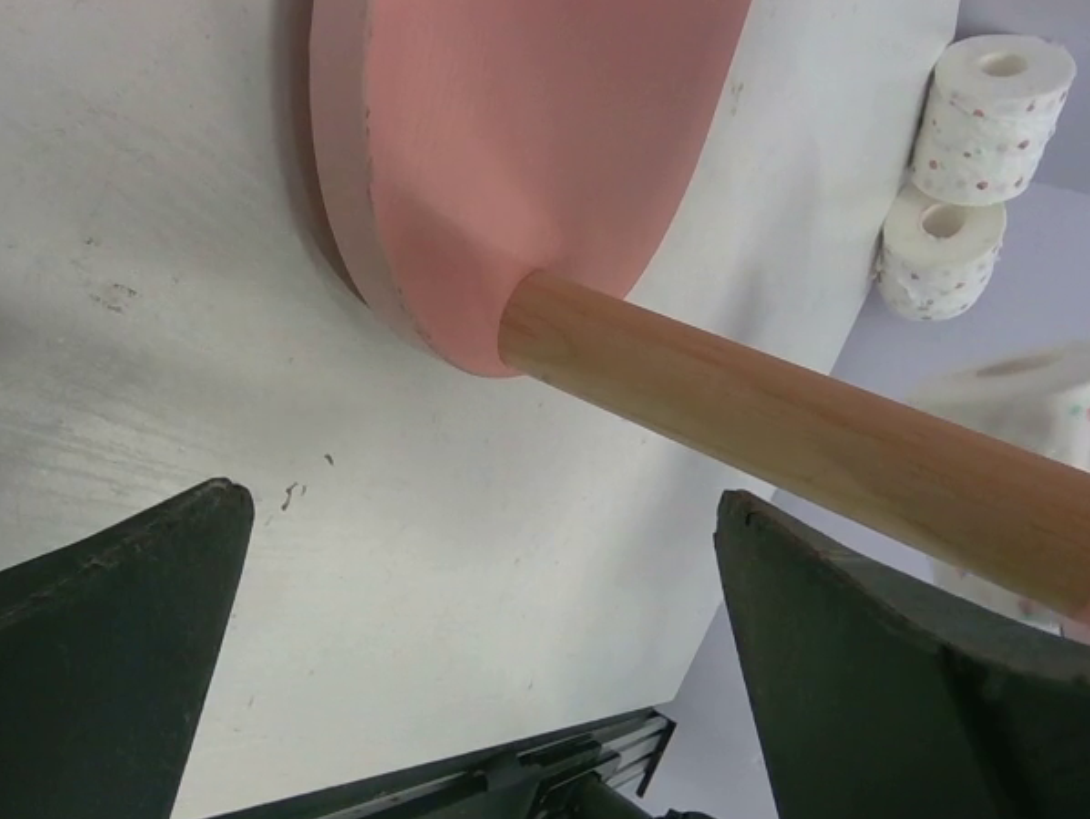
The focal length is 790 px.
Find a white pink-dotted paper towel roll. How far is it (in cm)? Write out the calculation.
Pixel: (1001, 73)
Edge pixels: (929, 96), (1047, 140)
Size in pixels = sqrt((1047 - 929)^2 + (140 - 96)^2) = 126 px
Actual size: about 11.0 cm
Distance = focal length * actual size / size in pixels = 790 * 11.0 / 126 = 69.0 cm
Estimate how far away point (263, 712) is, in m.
0.251
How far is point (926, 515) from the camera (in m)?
0.164
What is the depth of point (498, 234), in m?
0.205
